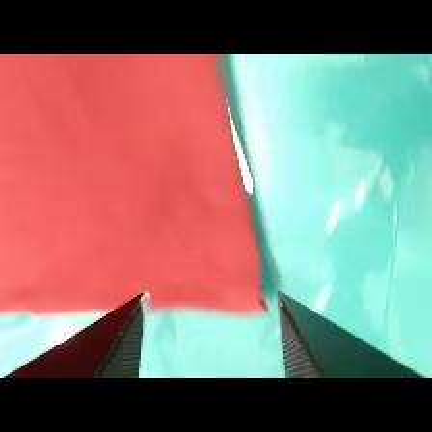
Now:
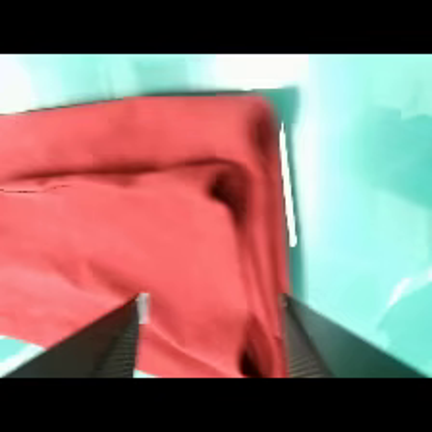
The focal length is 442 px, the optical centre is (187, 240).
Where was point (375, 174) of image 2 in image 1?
out of view
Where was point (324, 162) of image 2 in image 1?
out of view
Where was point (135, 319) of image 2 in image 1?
on the gripper
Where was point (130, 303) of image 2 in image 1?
on the gripper
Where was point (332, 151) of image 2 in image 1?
out of view
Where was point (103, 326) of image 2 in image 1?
on the gripper
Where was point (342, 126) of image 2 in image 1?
out of view
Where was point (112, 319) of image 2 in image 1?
on the gripper
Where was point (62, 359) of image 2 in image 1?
on the gripper
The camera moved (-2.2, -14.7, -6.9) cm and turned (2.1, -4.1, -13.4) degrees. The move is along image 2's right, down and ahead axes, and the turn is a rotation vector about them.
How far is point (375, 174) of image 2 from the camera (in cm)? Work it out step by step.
Match in image 1: out of view, so can't triangulate
Depth by eye ~ 19.2 cm
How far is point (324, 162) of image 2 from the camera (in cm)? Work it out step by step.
Match in image 1: out of view, so can't triangulate
Depth by eye ~ 20.1 cm
